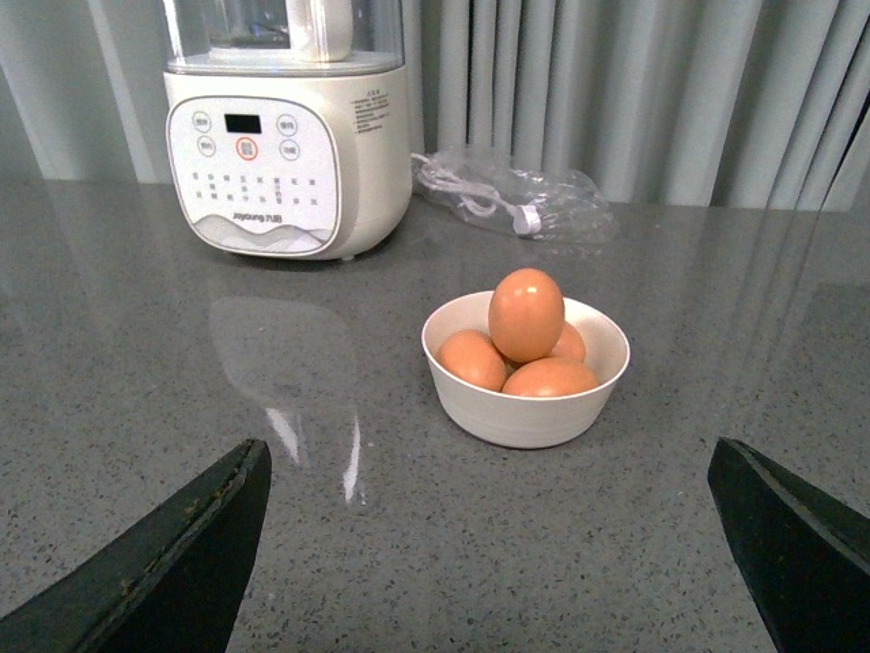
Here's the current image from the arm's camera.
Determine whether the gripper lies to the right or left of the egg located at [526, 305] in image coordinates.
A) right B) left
B)
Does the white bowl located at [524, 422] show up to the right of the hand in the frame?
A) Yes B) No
A)
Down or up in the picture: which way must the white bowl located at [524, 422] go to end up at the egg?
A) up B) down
A)
